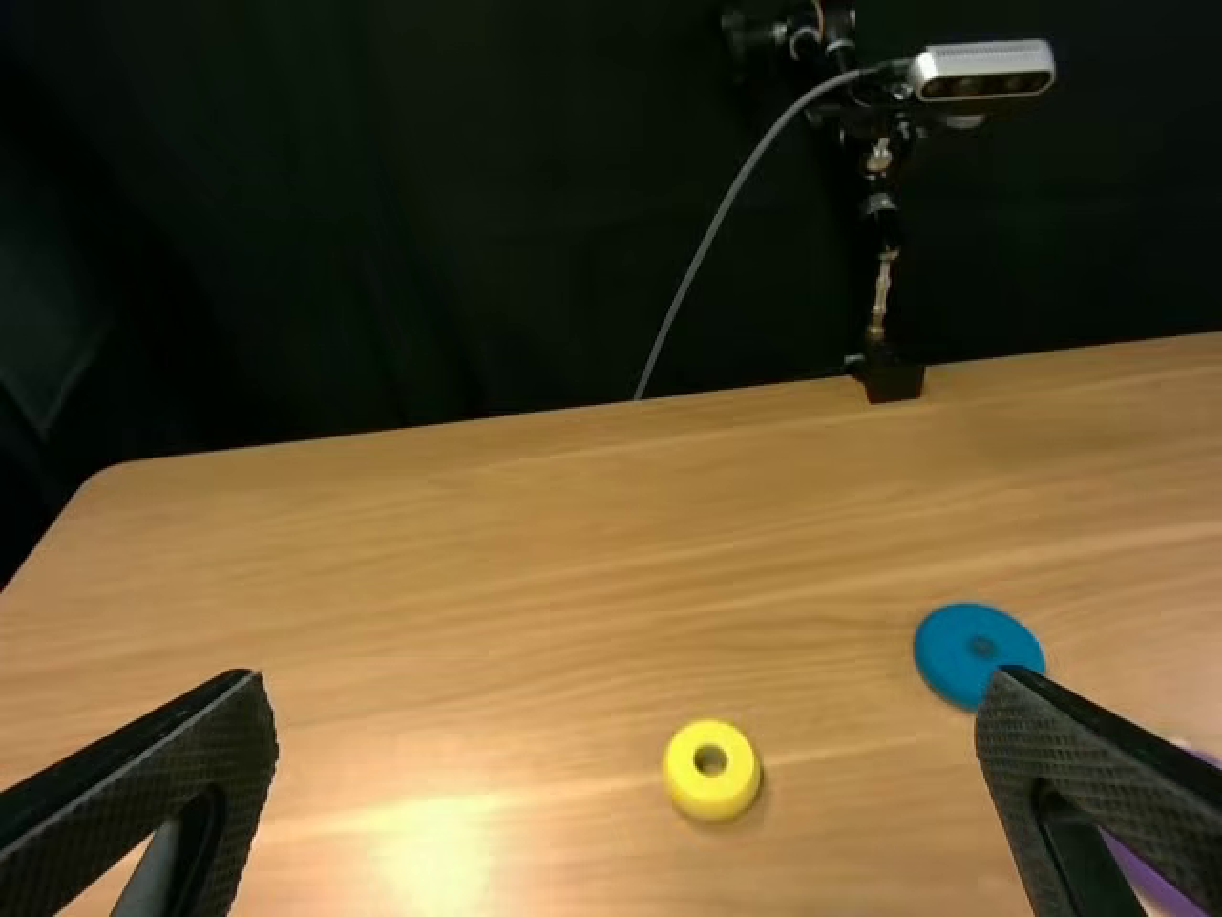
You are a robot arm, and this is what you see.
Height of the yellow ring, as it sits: 2.0cm
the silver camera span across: 3.0cm
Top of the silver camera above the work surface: 27.1cm
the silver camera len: 8.6cm
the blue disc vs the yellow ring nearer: the yellow ring
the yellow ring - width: 4.7cm
